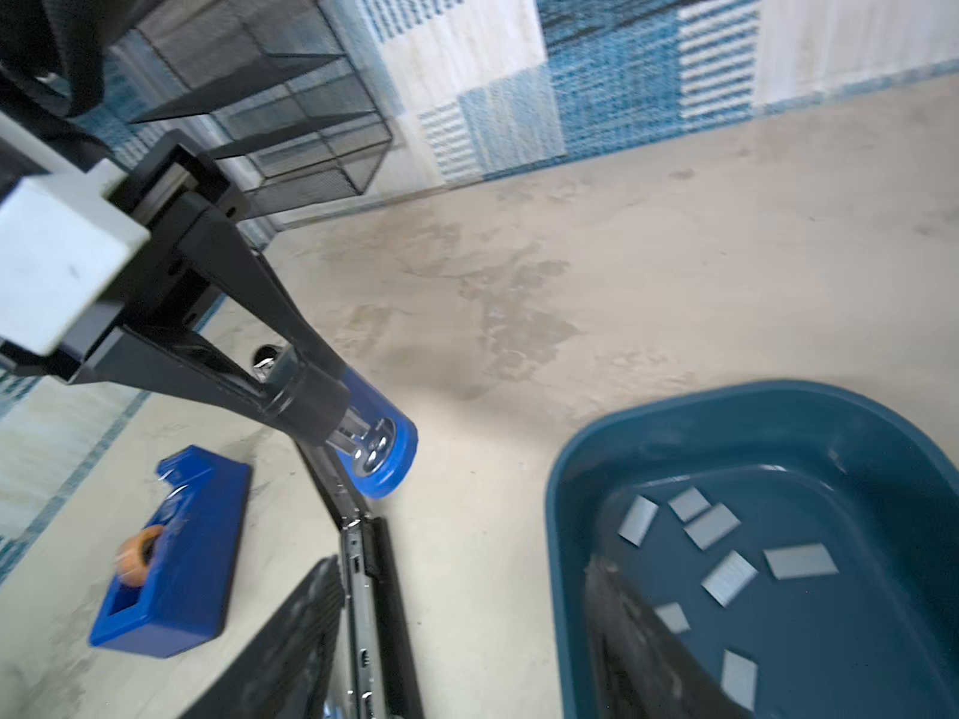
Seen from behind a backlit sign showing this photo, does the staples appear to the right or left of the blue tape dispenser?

left

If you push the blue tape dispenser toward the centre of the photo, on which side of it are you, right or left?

left

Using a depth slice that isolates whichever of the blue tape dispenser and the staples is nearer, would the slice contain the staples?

yes

